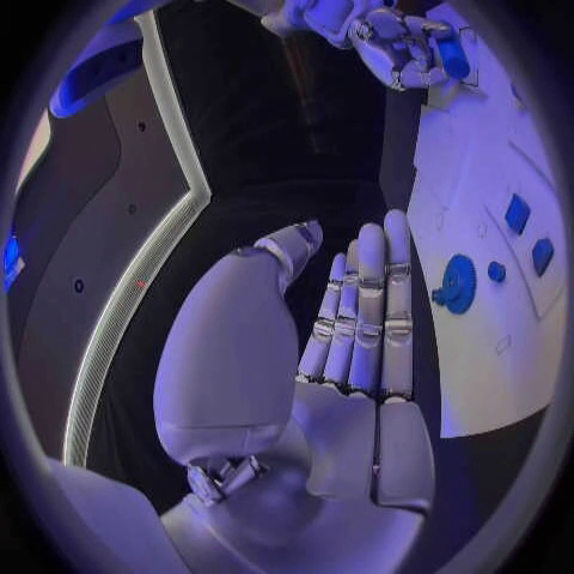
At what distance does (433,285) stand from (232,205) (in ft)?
4.735

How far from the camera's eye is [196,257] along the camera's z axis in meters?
1.185

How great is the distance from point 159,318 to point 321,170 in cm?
151.4

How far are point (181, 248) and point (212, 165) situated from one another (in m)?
0.726

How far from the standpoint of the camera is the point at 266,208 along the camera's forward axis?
3.597ft

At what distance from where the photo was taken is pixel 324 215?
0.861m

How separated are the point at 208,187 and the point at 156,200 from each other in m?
0.597

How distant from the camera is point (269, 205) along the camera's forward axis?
3.616 ft

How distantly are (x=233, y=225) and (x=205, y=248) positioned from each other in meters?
0.281

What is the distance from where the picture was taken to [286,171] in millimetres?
1074

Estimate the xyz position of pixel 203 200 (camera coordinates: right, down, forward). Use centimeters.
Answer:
(-94.7, -77.3, 158.2)

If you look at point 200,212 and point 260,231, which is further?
point 200,212

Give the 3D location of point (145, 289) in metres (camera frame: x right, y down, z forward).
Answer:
(-1.541, 0.028, 1.349)

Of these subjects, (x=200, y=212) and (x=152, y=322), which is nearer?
(x=152, y=322)

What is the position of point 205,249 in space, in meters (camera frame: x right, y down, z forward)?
(-0.663, -0.238, 1.183)

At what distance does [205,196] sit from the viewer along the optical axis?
62.36 inches

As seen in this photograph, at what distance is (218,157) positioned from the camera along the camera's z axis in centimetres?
124.3

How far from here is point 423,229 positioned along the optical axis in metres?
0.248

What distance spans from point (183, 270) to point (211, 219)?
0.458 metres

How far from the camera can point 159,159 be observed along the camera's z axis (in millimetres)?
1159
